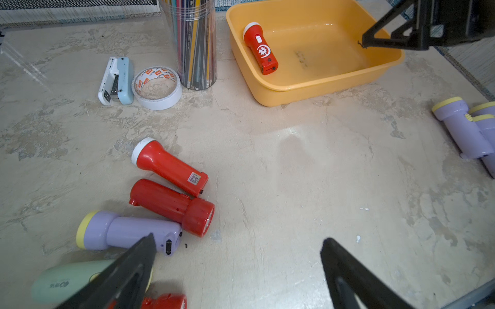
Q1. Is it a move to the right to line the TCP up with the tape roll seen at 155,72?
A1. no

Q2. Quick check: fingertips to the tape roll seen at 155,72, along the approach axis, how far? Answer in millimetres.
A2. 335 millimetres or so.

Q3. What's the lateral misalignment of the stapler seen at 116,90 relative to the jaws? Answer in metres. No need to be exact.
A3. That's 0.24 metres left.

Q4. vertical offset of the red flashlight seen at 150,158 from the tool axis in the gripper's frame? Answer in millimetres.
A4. It's 41 millimetres down.

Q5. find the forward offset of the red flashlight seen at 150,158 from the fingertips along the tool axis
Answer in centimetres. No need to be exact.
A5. That'd be 17 centimetres.

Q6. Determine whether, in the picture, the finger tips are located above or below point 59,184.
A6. The finger tips appear below point 59,184 in the picture.

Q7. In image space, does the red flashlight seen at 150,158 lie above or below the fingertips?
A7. In the shot, the red flashlight seen at 150,158 is above the fingertips.

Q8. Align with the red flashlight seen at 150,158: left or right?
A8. I'm going with left.

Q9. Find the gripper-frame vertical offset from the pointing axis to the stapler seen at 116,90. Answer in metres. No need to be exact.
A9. It's 0.03 metres up in the gripper's frame.

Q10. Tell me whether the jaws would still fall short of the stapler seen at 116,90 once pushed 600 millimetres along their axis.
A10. no

